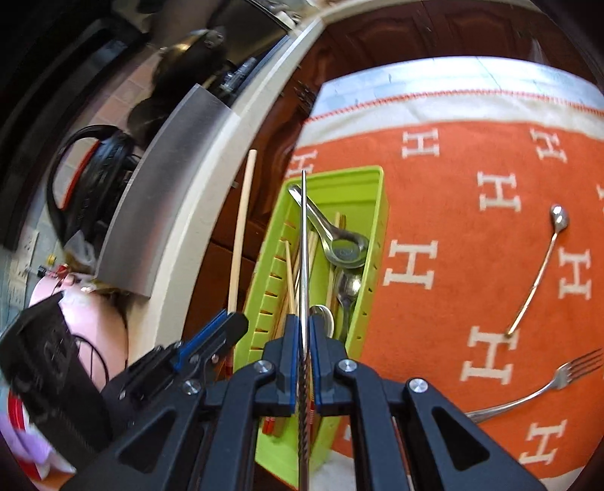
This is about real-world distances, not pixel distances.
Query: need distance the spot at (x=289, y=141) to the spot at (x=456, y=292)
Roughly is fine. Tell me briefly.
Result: I'd say 41 cm.
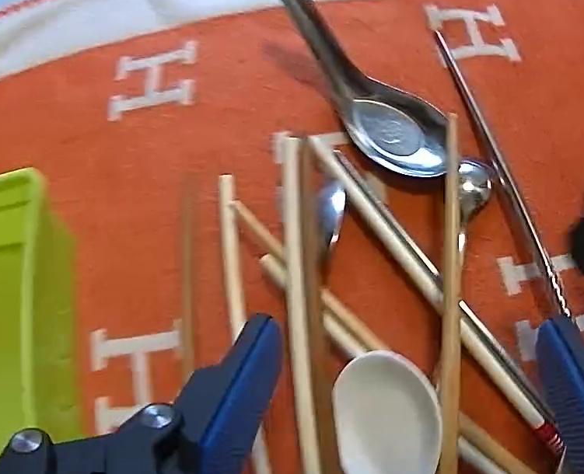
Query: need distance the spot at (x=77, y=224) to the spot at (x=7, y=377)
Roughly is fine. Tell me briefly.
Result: I'd say 8 cm.
